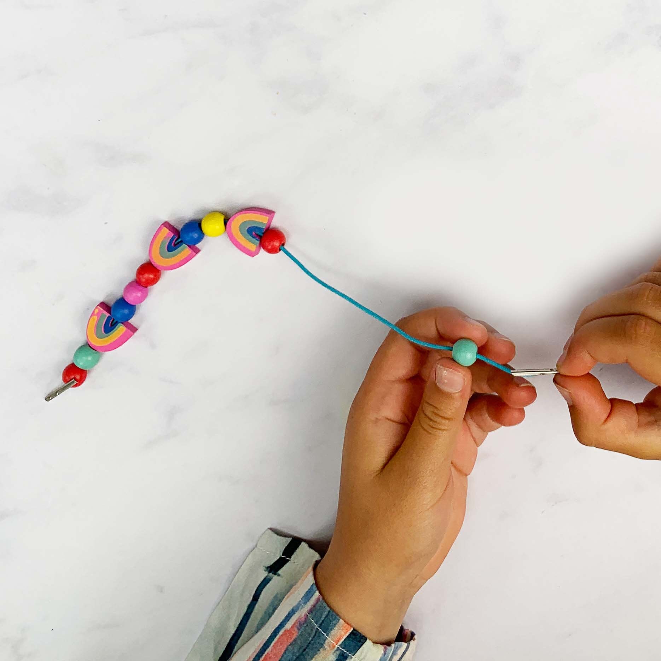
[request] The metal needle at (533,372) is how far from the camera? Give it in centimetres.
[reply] 32.8 cm, roughly.
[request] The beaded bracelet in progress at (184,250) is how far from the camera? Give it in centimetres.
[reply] 34.7 cm, roughly.
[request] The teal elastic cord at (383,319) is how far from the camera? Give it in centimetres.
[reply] 34.7 cm, roughly.
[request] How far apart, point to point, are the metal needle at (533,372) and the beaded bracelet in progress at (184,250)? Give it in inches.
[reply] roughly 6.4 in
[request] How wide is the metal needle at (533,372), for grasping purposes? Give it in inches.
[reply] 0.1 in wide.
